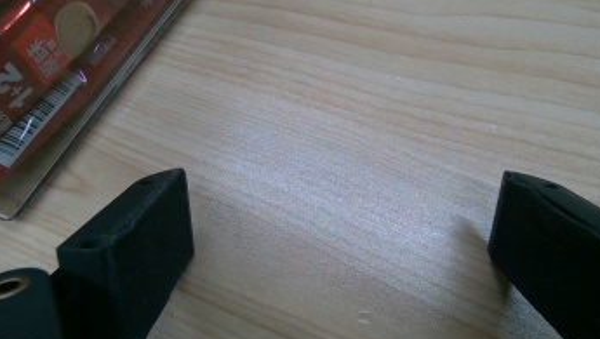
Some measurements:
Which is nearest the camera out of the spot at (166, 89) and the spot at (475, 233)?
the spot at (475, 233)
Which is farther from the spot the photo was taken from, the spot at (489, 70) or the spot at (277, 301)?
the spot at (489, 70)
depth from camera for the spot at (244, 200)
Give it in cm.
about 10.7 centimetres
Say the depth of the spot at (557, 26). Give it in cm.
about 13.5 centimetres
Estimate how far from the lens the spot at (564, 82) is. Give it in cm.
about 12.3 centimetres
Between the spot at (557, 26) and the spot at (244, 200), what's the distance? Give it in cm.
about 12.8 centimetres
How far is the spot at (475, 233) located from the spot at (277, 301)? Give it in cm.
about 5.6 centimetres
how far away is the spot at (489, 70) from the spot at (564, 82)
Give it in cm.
about 2.4 centimetres
